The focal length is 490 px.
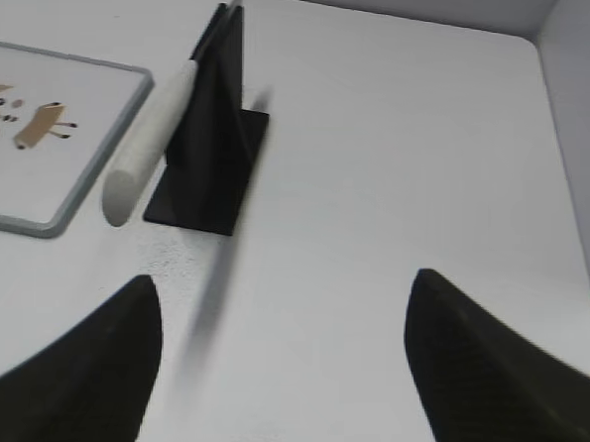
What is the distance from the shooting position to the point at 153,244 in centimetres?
40.0

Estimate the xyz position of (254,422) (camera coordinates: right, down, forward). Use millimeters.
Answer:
(-27, 132, 324)

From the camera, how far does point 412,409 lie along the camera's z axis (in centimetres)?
33.6

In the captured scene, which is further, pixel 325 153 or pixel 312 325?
pixel 325 153

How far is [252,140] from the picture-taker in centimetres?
47.4

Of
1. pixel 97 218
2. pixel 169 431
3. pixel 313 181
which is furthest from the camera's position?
pixel 313 181

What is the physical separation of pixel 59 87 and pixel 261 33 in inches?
9.28

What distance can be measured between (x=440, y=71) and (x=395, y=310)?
317mm

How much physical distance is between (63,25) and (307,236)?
40.0 cm

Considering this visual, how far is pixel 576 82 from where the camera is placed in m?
0.504

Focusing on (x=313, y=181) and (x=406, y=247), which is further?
(x=313, y=181)

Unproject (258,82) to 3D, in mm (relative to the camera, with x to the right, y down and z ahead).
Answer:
(-40, -152, 531)

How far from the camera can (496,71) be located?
0.570m

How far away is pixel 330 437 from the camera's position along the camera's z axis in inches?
12.68

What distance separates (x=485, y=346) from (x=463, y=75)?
0.537 m

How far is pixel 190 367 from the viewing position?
34.3 cm

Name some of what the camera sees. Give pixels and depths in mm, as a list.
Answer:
- stand (212, 149): 403 mm
- knife (151, 138): 272 mm

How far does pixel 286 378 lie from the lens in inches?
13.49
